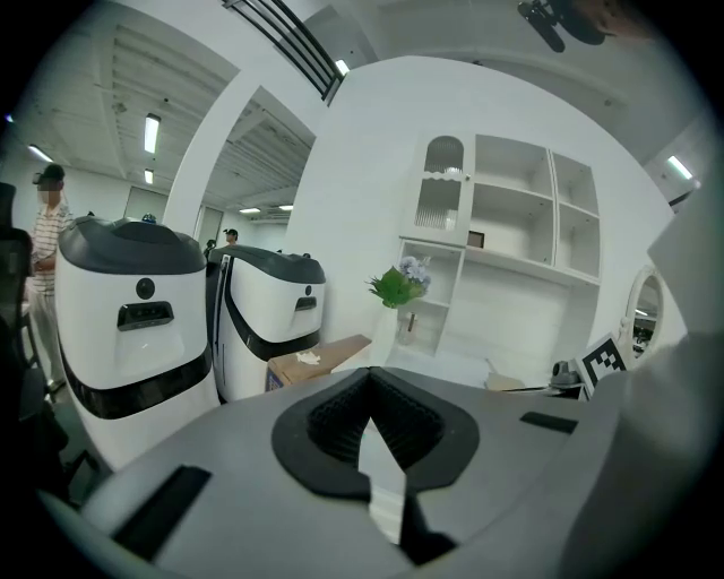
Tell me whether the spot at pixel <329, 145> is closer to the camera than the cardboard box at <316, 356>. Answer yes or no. No
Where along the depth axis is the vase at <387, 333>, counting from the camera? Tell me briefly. Somewhere near 52.8 centimeters.
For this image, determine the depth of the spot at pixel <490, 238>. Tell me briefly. I'd estimate 79.6 centimeters.
